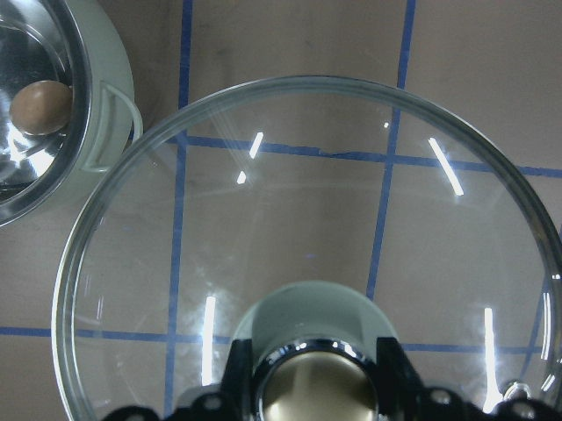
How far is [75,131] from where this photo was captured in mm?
314

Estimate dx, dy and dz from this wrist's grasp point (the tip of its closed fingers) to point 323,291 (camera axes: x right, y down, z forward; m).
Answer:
(0.004, -0.027, 0.001)

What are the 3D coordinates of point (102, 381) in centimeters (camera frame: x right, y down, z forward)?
(-9.9, 9.4, 21.7)

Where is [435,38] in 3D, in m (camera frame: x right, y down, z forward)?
(0.166, -0.189, 0.450)

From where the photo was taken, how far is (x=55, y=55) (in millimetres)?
380

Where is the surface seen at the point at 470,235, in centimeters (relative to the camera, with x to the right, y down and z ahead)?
(21.3, 3.2, 46.9)

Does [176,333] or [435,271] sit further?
[435,271]

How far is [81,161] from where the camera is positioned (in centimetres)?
32.0

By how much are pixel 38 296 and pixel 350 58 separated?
17.51 inches

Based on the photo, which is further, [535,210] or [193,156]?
[193,156]

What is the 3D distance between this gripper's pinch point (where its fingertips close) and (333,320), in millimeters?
20

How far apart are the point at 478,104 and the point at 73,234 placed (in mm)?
443

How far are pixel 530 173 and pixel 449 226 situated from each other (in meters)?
0.123

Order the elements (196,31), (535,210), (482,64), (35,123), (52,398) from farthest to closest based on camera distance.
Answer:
(52,398) > (482,64) > (196,31) > (35,123) > (535,210)

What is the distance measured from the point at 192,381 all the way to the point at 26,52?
15.04 inches

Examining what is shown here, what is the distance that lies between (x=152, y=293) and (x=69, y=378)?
0.221m

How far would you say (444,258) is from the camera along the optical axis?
0.481 meters

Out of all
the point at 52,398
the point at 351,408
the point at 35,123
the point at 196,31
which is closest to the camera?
the point at 351,408

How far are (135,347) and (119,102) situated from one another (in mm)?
249

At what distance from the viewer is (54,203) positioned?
1.140 feet

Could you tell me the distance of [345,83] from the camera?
0.640 ft

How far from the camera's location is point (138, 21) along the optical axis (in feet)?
1.372

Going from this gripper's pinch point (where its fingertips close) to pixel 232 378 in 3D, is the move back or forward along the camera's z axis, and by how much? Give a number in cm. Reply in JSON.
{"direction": "back", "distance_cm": 3.5}

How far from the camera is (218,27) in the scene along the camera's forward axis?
1.400 feet

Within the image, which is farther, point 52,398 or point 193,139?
point 52,398

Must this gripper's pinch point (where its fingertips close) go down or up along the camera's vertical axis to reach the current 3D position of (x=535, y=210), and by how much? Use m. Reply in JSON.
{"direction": "up", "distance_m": 0.059}

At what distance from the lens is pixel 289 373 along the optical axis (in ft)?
0.435
